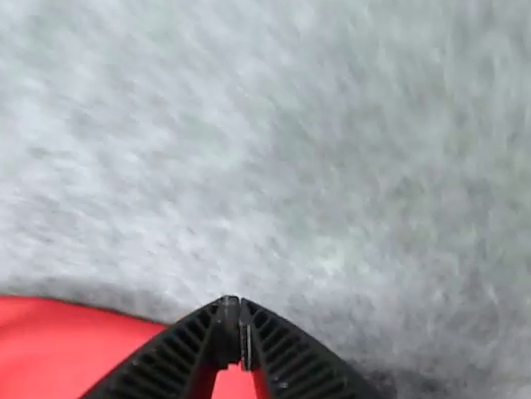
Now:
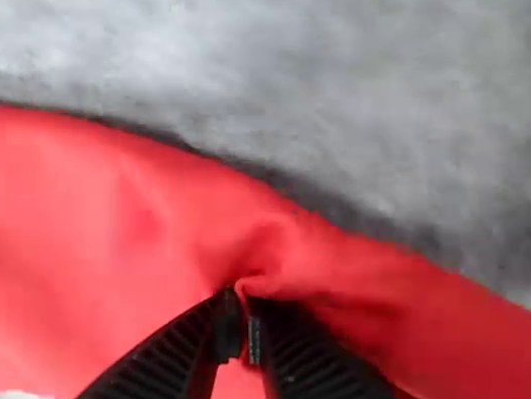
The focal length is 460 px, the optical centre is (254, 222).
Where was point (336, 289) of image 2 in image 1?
out of view
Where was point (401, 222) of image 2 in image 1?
out of view
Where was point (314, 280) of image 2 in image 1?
out of view
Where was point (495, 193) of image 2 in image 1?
out of view
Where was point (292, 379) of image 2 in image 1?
on the gripper
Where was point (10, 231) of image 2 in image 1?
out of view
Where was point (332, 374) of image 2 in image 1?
on the gripper
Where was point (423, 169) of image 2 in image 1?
out of view
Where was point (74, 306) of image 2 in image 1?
out of view
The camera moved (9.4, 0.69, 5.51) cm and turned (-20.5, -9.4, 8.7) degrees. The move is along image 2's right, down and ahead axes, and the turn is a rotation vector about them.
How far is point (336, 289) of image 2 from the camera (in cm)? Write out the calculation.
Same point in image 1: out of view, so can't triangulate
Estimated depth ≈ 11.7 cm
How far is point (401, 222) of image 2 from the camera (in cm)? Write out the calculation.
Same point in image 1: out of view, so can't triangulate
Estimated depth ≈ 12.0 cm
